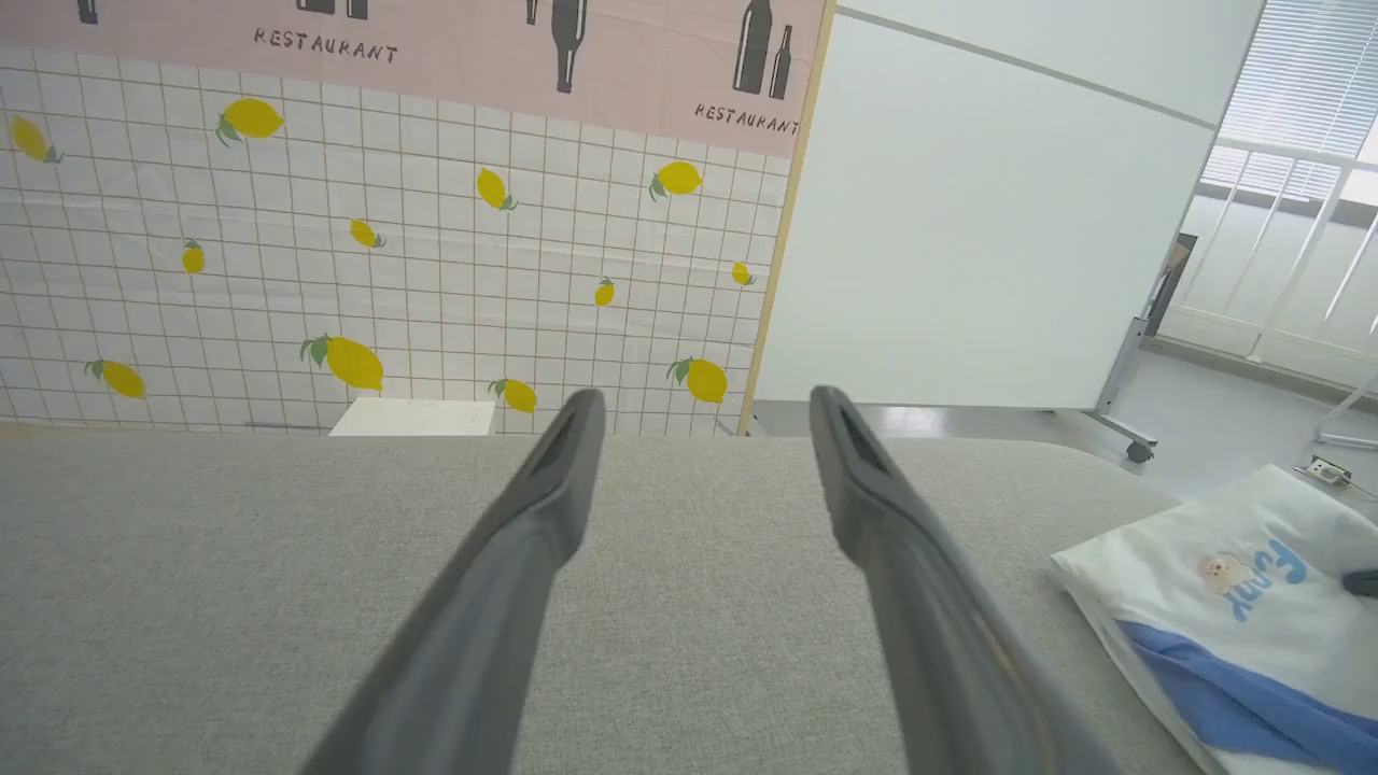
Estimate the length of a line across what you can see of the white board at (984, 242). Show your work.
Real size: about 78.9 cm
Edges: (946, 403), (1026, 68)
Apparent size = sqrt((1026 - 946)^2 + (403 - 68)^2) = 344 px
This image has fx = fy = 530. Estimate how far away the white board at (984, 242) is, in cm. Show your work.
Depth = focal length * real size / apparent size = 530 * 78.9 / 344 = 121.6 cm
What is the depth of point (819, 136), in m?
1.045
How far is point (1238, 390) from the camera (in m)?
2.221
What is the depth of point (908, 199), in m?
1.144
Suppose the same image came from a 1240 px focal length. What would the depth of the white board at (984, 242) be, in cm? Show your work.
Depth = focal length * real size / apparent size = 1240 * 78.9 / 344 = 284.4 cm
